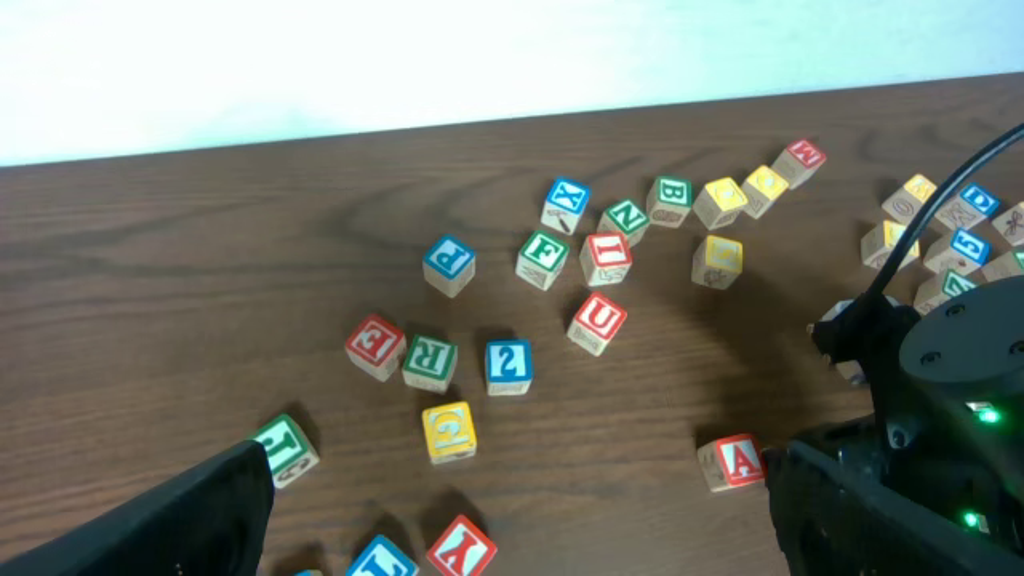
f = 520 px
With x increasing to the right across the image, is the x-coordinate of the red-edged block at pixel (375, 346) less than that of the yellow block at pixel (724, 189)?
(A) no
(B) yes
B
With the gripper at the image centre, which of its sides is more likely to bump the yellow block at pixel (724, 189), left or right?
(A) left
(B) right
B
